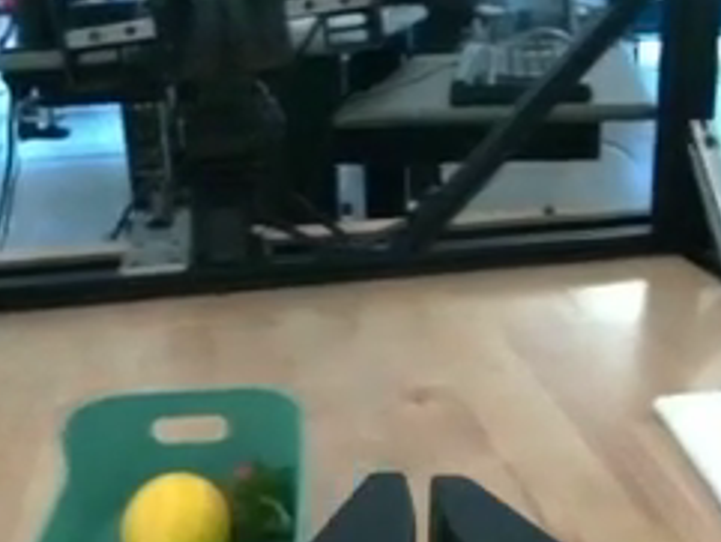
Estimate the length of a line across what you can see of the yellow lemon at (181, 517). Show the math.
Physical size ≈ 4.3 cm
Endpoints: (125, 541), (227, 498)
Size in pixels = √((227 - 125)² + (541 - 498)²) = 111 px
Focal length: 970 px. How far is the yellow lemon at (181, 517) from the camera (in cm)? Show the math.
Depth = focal length · physical size / size in pixels = 970 · 4.3 / 111 = 37.6 cm
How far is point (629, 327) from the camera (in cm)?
63.2
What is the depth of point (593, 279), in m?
0.727
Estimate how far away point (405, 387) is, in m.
0.566
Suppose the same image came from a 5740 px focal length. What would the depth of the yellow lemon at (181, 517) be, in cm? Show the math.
Depth = focal length · physical size / size in pixels = 5740 · 4.3 / 111 = 222.4 cm
